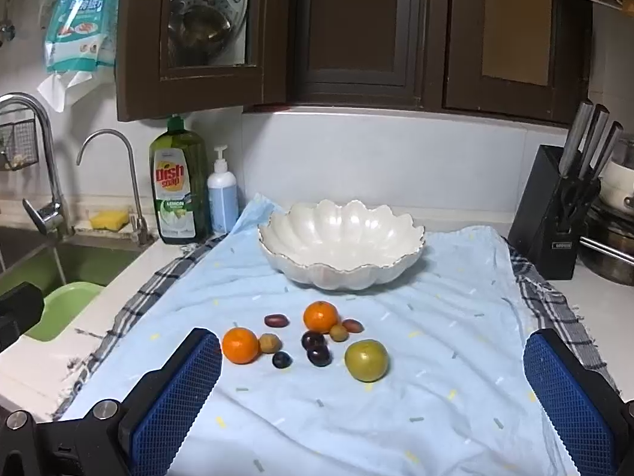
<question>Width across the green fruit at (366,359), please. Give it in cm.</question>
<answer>Approx. 4.9cm</answer>
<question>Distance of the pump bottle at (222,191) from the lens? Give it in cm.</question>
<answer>Approx. 67.8cm</answer>
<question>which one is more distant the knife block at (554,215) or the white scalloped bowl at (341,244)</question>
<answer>The white scalloped bowl</answer>
